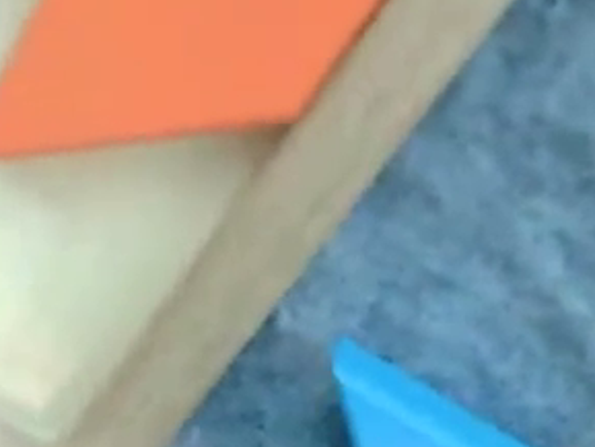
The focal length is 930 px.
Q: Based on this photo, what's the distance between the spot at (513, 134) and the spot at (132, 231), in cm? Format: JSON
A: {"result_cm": 4.2}
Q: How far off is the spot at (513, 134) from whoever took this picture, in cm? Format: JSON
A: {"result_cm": 9.7}
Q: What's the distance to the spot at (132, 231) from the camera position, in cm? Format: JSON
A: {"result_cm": 10.4}
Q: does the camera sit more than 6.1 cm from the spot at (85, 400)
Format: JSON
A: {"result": true}
